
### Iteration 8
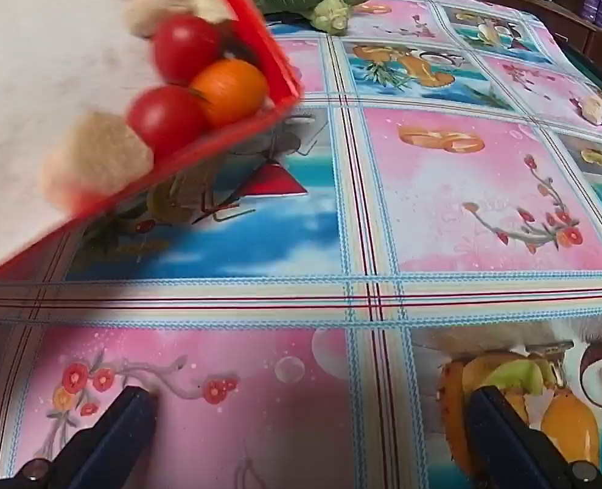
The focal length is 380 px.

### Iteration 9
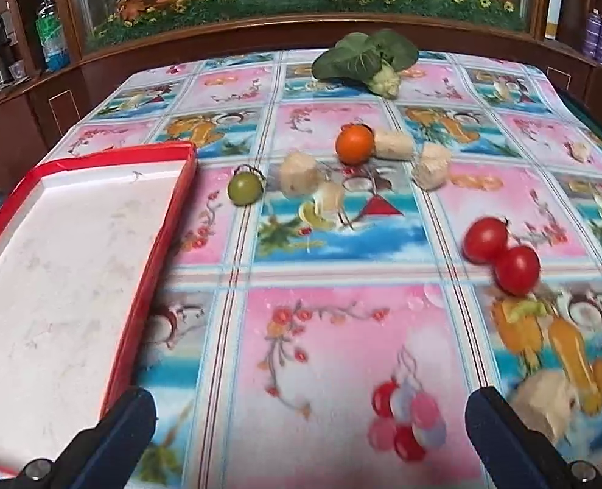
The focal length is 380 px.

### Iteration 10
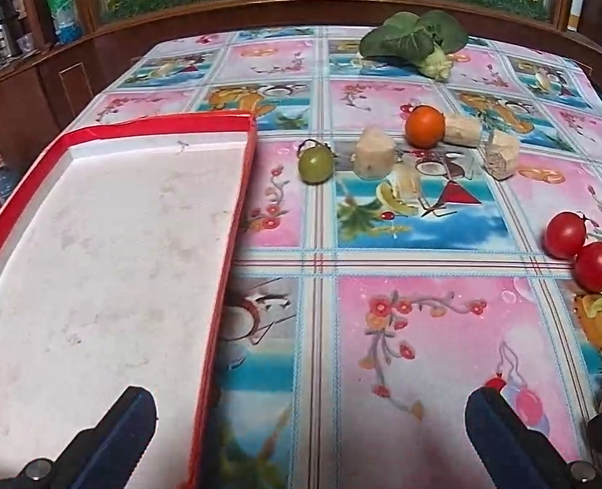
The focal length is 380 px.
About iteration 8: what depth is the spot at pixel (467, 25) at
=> 0.374 m
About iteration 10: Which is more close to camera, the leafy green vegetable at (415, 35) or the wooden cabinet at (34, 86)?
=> the leafy green vegetable
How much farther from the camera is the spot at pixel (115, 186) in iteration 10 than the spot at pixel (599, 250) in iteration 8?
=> 0.134 m
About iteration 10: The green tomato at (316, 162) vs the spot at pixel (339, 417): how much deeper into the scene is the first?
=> 0.105 m
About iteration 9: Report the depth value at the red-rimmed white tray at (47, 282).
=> 0.240 m
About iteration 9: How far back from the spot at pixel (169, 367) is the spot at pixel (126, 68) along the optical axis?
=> 0.995 m
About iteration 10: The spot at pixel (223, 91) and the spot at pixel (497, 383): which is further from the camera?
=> the spot at pixel (223, 91)
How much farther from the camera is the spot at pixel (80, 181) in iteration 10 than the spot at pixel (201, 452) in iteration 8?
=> 0.195 m
